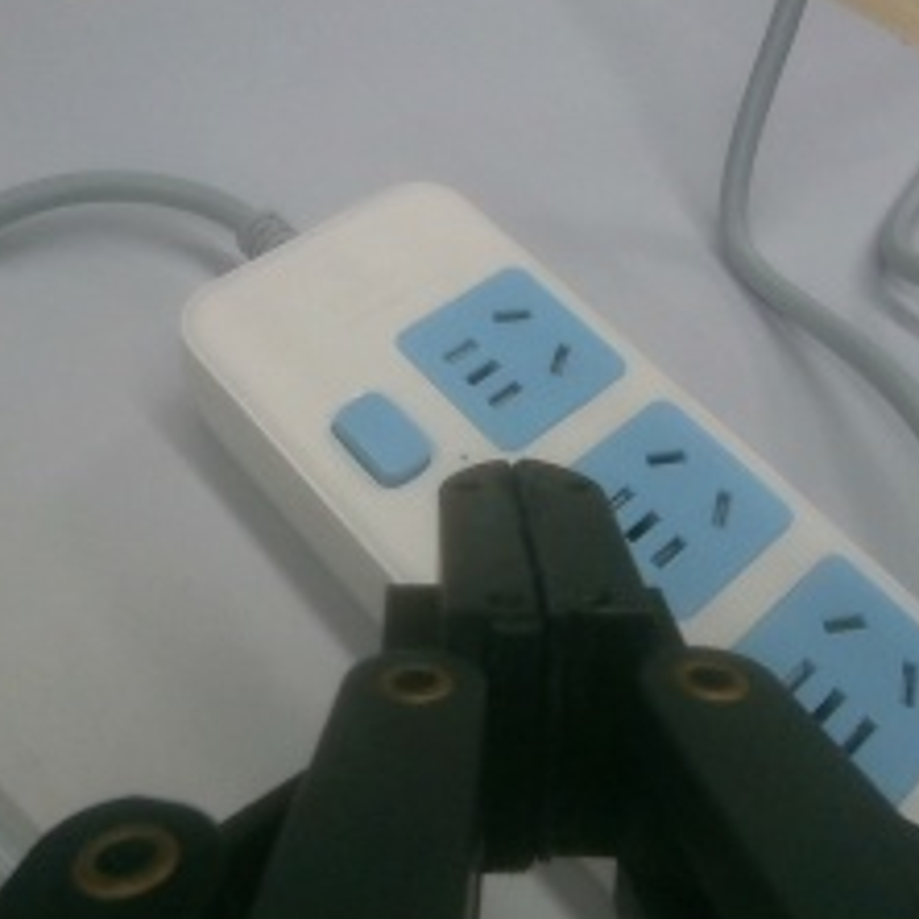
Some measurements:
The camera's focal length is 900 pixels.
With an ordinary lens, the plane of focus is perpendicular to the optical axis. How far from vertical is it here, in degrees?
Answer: 59
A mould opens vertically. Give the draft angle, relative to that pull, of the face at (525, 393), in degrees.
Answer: 90
